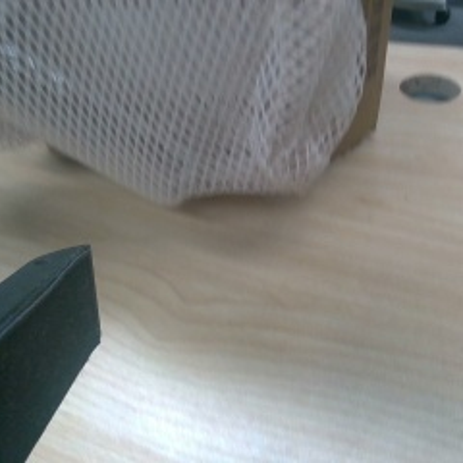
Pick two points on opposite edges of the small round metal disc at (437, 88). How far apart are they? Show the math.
True size ≈ 4.9 cm
Edge pixels: (400, 88), (460, 88)
Size in pixels = 460 - 400 = 60 px
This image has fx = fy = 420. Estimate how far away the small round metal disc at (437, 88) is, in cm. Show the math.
Distance = focal length · true size / size in pixels = 420 · 4.9 / 60 = 34.3 cm
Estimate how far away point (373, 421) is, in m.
0.176
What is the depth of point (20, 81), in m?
0.198
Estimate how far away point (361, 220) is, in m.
0.256
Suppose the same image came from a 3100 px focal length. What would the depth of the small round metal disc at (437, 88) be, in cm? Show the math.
Distance = focal length · true size / size in pixels = 3100 · 4.9 / 60 = 253.2 cm
